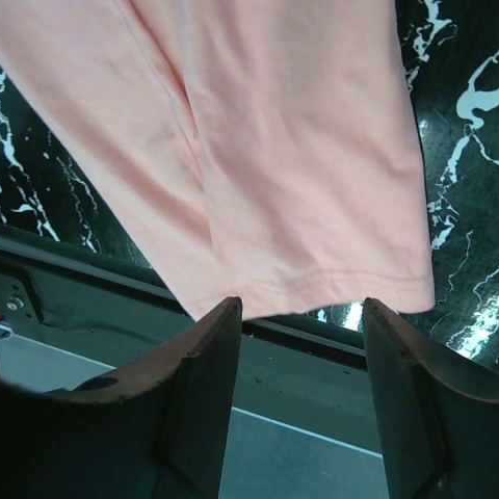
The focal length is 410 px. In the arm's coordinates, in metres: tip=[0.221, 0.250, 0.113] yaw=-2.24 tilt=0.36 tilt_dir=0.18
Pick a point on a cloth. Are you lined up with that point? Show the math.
Cloth: pixel (242, 130)
Going straight down, the gripper lands at: (351, 183)
Offset right in the picture ~ -0.062 m
Offset up in the picture ~ 0.026 m
Picture right, in the arm's axes = (cos(yaw), sin(yaw)) = (cos(-2.24), sin(-2.24)) = (-0.620, -0.784)
Picture up, in the arm's axes = (-sin(yaw), cos(yaw)) = (0.784, -0.620)
Move = offset right * picture right + offset up * picture up = -0.062 * (-0.620, -0.784) + 0.026 * (0.784, -0.620) = (0.059, 0.032) m
Goal = tip + move = (0.221, 0.250) + (0.059, 0.032) = (0.280, 0.282) m
Distance to move = sqrt(0.059**2 + 0.032**2) = 0.067 m
Lined up (within 0.02 m)? 0.067 >= 0.02, so no
